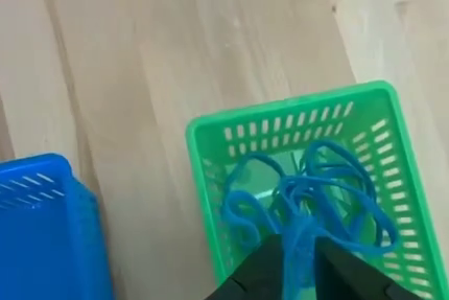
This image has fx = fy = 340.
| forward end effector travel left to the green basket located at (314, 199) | 105 millimeters |
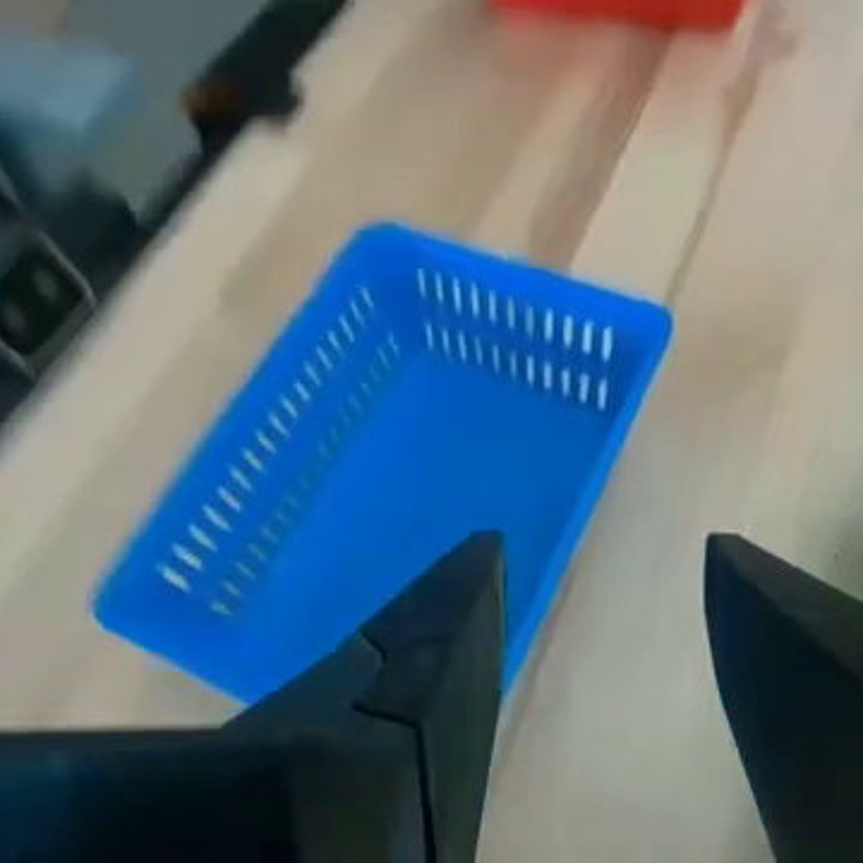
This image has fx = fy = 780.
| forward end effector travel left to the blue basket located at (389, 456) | 167 millimeters |
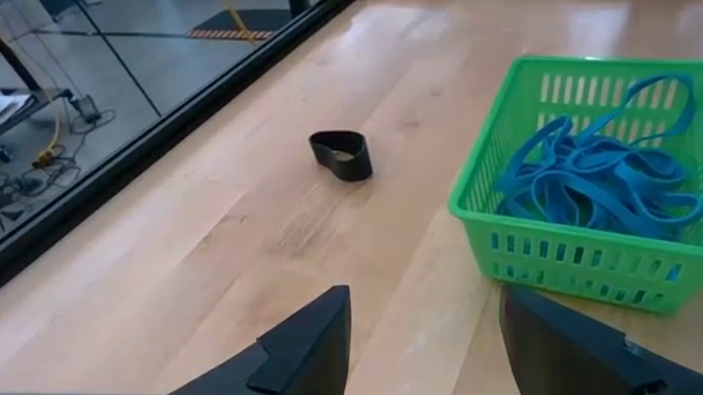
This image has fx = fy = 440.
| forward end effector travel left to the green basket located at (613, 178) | 119 millimeters |
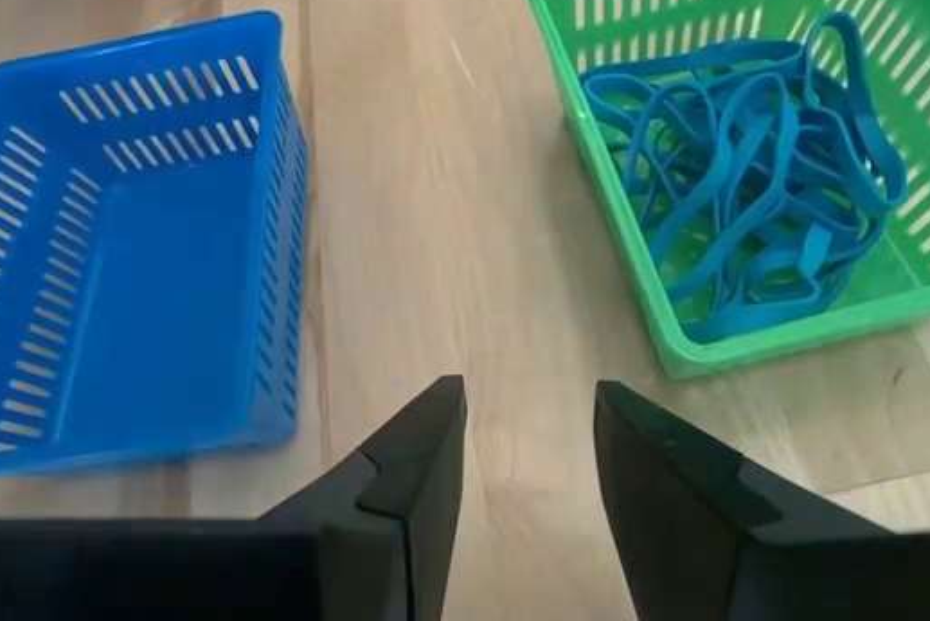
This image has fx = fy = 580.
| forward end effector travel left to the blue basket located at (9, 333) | 81 millimeters |
